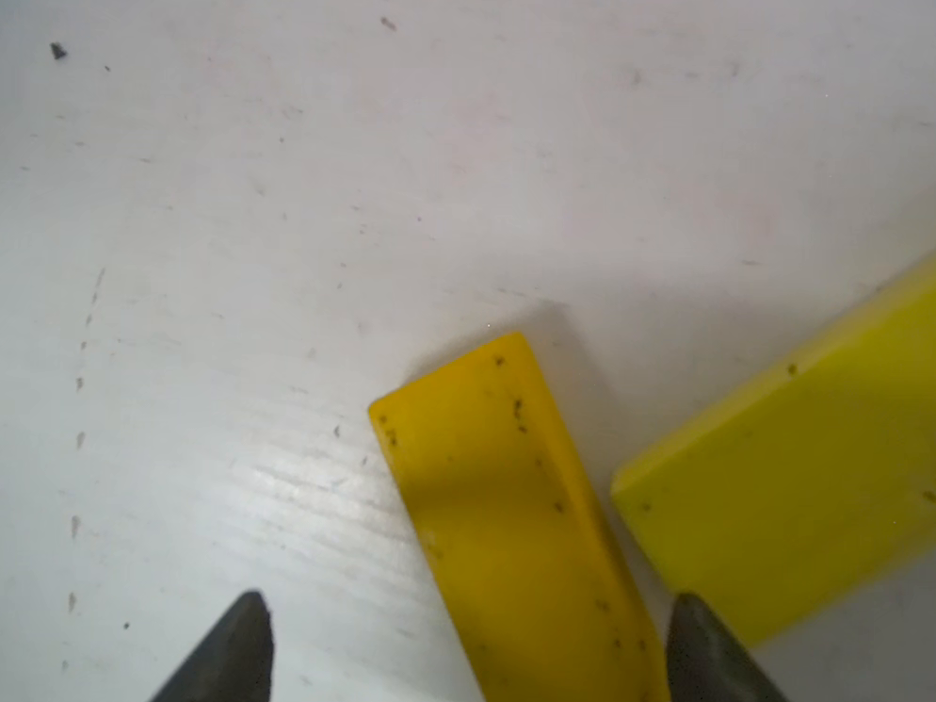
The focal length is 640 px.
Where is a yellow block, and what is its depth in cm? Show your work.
Pixel: (505, 509)
Edge pixels: (436, 581), (603, 512)
Apparent span = √((603 - 436)² + (581 - 512)²) = 181 px
Real span ≈ 3.0 cm
Distance from the camera = focal length · real span / apparent span = 640 · 3.0 / 181 = 10.6 cm
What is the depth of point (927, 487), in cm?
9.0
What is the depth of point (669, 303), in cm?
10.9
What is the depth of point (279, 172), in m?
0.128
